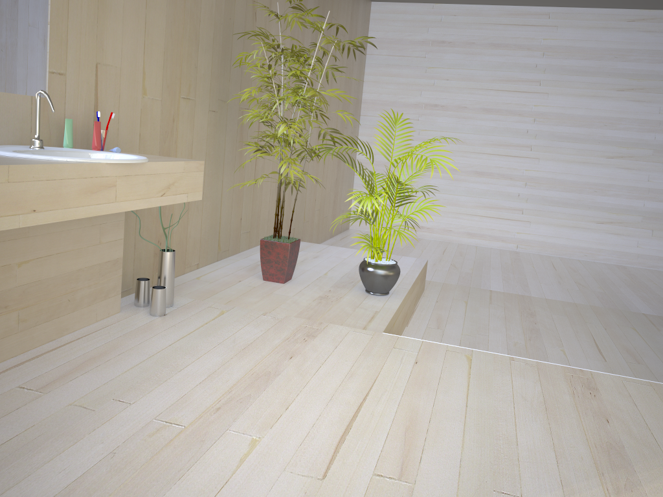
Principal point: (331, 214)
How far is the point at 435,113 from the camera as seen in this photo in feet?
24.3

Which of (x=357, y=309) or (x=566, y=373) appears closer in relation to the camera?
(x=566, y=373)

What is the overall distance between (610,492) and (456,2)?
6520 millimetres

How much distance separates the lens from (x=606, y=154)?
6922 mm

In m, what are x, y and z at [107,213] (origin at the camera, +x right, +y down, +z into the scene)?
(-0.77, 0.00, 1.96)

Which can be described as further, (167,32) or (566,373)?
(167,32)

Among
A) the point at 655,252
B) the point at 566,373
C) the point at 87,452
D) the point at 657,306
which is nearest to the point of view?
the point at 87,452

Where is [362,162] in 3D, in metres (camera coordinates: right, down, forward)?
(0.42, -0.70, 7.74)

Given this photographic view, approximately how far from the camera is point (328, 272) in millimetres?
4010

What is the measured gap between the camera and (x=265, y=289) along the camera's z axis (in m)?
3.42

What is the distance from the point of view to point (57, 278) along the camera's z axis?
2332 millimetres

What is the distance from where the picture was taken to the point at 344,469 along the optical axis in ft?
5.34

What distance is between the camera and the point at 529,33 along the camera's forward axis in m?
7.02

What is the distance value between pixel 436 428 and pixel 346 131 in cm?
545

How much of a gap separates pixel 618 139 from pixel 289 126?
5.11 meters

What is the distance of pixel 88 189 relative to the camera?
6.08 ft

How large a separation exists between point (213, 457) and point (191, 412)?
278mm

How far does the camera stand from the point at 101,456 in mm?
1579

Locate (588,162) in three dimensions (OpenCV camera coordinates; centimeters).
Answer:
(313, -63, 699)

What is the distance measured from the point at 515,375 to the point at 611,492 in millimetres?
820

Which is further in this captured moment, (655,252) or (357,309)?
(655,252)

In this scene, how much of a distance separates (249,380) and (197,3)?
2271mm

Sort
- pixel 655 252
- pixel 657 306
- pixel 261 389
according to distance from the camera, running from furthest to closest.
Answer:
pixel 655 252 > pixel 657 306 > pixel 261 389
